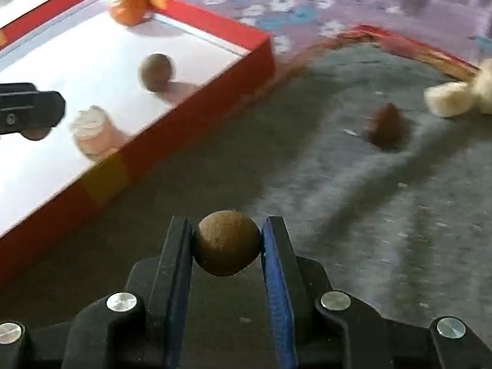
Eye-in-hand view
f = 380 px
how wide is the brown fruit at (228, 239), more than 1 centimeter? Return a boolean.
True

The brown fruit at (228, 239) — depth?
Around 11.2 centimeters

